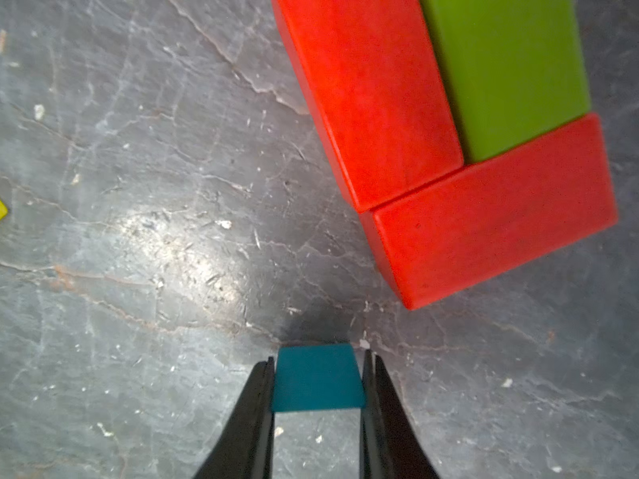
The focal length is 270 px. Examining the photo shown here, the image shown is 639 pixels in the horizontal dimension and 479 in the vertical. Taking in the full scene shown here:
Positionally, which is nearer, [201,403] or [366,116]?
[366,116]

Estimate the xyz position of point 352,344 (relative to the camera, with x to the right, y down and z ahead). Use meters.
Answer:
(0.013, 0.040, 0.113)

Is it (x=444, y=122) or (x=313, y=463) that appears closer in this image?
(x=444, y=122)

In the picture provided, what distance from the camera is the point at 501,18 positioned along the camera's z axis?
0.207ft

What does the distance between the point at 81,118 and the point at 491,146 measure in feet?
0.418

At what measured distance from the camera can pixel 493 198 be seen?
7.2 centimetres

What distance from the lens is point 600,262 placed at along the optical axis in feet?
0.369

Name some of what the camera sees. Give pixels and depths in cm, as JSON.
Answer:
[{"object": "blue block", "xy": [316, 383], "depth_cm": 8.9}]

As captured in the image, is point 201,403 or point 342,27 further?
point 201,403

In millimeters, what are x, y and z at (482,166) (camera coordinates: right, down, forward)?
(41, -17, 70)

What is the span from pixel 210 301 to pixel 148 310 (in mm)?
25

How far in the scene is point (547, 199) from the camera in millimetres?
73

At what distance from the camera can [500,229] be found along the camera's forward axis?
2.93 inches

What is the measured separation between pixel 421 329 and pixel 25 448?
17.9cm

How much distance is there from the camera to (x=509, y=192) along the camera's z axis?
0.072 metres

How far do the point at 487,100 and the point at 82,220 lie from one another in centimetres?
13.4

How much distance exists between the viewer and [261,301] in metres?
0.106

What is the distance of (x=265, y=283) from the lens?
105 millimetres
